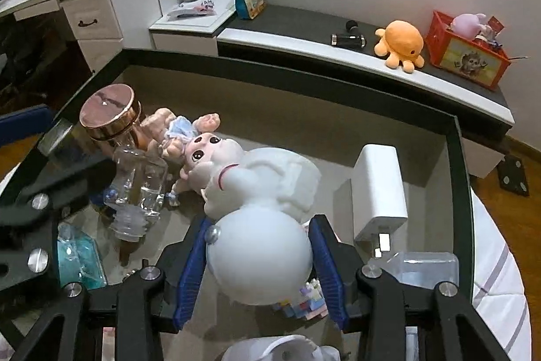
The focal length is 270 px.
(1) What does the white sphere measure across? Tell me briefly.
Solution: Just about 4.1 cm.
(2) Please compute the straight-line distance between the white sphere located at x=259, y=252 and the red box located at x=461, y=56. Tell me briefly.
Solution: approx 106.4 cm
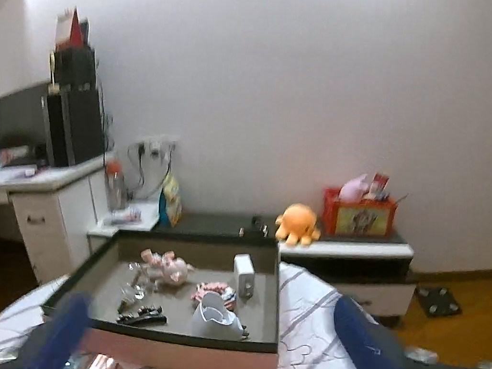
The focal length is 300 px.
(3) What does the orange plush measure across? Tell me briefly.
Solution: Just about 15.1 cm.
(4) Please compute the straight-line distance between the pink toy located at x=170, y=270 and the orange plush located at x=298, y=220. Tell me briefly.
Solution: approx 85.9 cm
